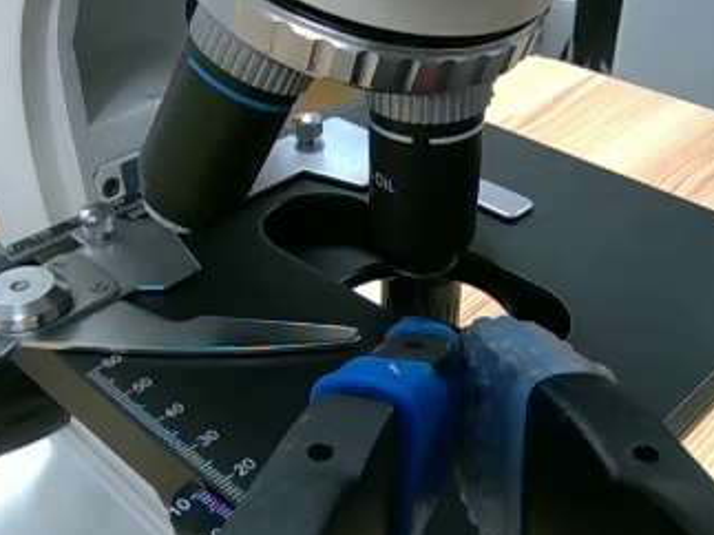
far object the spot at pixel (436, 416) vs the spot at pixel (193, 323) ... The spot at pixel (193, 323)
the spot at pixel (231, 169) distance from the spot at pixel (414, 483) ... 10 cm
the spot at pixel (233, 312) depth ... 18 cm
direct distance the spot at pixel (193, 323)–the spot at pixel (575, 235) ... 9 cm
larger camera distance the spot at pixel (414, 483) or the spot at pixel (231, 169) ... The spot at pixel (231, 169)
